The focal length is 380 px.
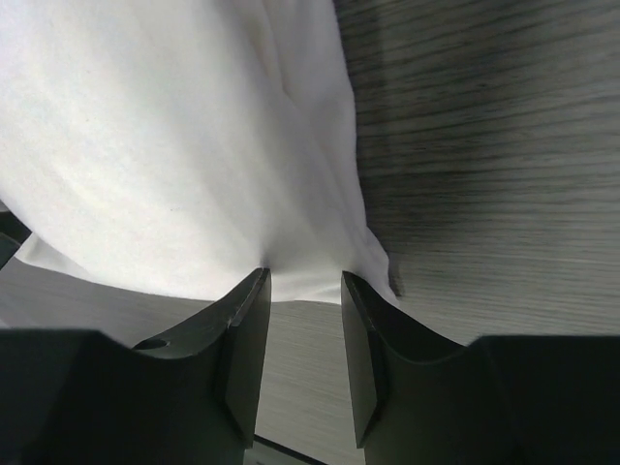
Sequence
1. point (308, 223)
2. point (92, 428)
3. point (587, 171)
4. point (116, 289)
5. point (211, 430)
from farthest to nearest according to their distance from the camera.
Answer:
point (116, 289), point (308, 223), point (587, 171), point (211, 430), point (92, 428)

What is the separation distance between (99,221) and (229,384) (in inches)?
5.46

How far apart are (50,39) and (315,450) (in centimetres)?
33.5

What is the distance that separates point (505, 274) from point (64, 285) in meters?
0.38

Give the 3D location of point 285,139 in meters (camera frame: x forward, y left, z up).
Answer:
(0.109, 0.008, 0.027)

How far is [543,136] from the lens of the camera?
92mm

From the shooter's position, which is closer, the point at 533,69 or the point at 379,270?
the point at 533,69

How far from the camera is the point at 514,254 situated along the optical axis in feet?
0.38

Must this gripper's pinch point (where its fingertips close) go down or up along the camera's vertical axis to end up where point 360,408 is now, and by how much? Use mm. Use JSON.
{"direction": "down", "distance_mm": 28}

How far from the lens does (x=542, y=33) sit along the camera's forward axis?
3.13 inches

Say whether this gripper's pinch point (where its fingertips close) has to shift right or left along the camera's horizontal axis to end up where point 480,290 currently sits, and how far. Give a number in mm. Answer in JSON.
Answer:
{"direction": "right", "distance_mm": 61}

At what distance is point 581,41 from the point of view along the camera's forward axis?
3.05 inches

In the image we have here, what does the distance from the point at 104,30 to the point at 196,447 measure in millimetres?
104

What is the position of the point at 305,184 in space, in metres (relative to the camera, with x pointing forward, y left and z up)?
(0.118, 0.002, 0.015)

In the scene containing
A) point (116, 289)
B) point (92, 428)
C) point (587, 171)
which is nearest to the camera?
point (92, 428)

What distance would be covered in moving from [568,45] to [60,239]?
0.781ft

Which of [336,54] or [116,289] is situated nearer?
[336,54]

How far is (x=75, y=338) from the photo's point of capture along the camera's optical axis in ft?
0.11

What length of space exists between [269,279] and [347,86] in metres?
0.07

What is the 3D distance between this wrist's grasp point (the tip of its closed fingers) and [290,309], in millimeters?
51

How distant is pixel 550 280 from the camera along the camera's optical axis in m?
0.12

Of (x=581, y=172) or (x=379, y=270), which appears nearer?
(x=581, y=172)

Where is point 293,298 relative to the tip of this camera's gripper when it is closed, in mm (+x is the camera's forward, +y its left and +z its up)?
(21, 5, -12)

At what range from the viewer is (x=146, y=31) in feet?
0.32

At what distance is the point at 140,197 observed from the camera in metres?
0.15

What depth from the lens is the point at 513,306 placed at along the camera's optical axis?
0.13 metres

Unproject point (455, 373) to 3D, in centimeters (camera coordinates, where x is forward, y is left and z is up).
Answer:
(4.3, -1.7, -1.6)
